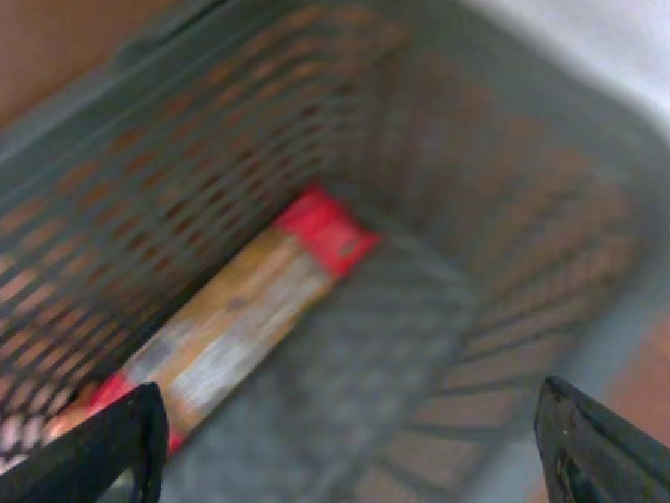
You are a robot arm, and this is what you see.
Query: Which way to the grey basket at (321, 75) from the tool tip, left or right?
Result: Left.
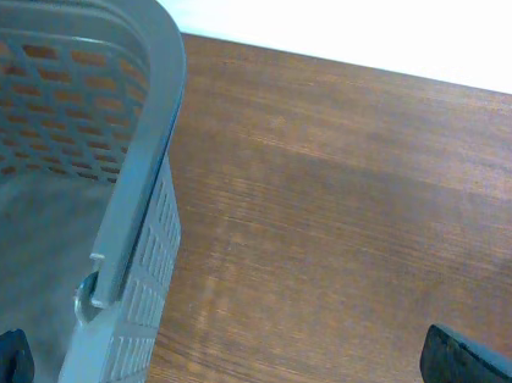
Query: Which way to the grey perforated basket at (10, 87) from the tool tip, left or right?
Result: Left.
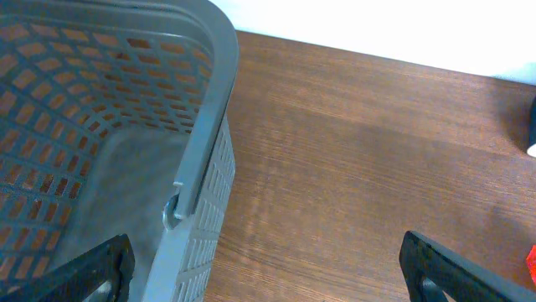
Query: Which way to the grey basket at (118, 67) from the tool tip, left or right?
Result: Left.
